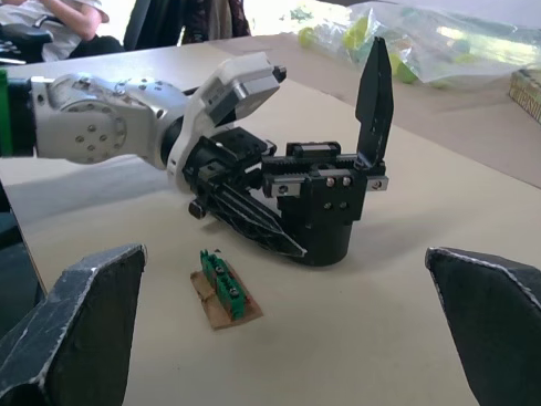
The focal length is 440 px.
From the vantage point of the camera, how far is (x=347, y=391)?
7.94 inches

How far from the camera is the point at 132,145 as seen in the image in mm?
336

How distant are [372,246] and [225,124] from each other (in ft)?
0.43

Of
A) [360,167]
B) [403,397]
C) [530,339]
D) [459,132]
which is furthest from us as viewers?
[459,132]

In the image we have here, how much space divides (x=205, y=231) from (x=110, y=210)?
0.257 ft

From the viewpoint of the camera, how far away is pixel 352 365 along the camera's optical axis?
0.703 feet

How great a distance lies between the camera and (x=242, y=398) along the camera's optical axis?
0.647 ft

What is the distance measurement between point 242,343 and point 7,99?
22.9cm

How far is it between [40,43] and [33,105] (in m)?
1.25

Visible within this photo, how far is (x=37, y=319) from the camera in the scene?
0.07m

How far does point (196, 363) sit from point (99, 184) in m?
0.20

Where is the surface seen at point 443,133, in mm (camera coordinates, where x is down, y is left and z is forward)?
(-75, -184, 468)

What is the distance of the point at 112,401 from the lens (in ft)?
0.25

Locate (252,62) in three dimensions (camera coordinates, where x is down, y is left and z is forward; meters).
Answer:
(-0.091, 0.012, 0.282)

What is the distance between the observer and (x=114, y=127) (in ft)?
1.06

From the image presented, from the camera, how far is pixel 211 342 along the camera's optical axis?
226mm

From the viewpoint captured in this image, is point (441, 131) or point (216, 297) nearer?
point (216, 297)

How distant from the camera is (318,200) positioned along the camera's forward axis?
26.1 cm

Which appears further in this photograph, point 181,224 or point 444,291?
point 181,224

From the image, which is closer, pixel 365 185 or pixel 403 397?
pixel 403 397

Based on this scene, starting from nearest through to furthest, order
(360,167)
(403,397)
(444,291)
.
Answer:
1. (444,291)
2. (403,397)
3. (360,167)

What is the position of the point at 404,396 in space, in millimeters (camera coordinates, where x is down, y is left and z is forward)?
(89, -61, 199)

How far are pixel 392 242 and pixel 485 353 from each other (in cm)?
21.8
